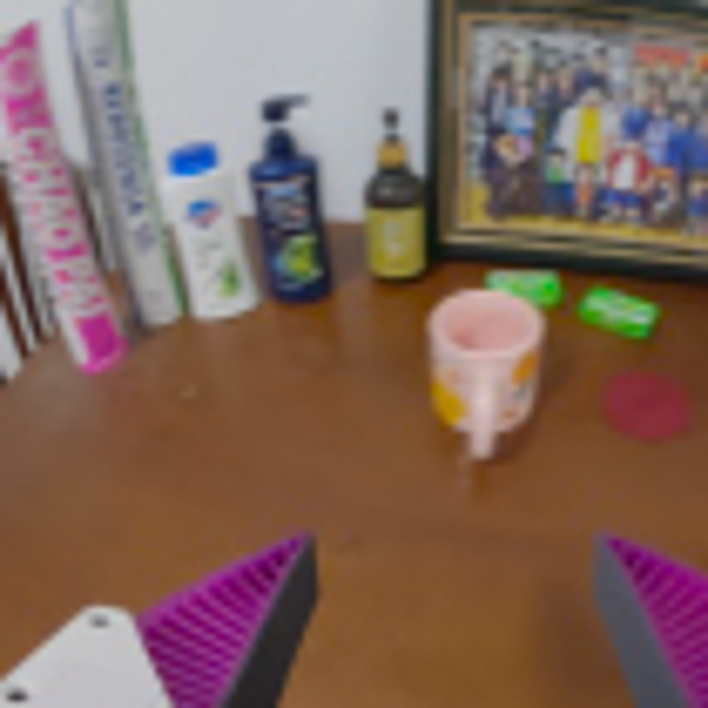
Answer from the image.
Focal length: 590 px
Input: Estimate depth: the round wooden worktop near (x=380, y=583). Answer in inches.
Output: 16.4
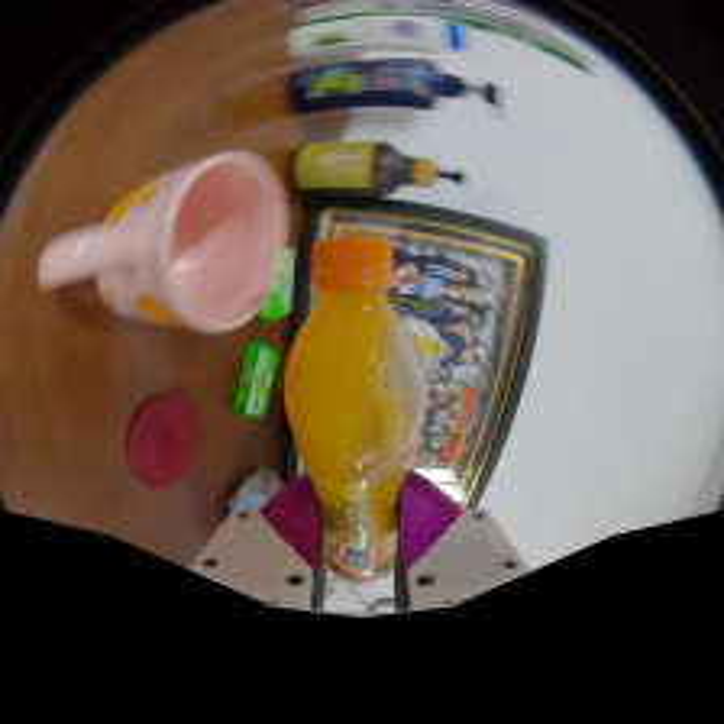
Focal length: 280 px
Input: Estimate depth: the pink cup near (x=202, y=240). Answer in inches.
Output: 6.4
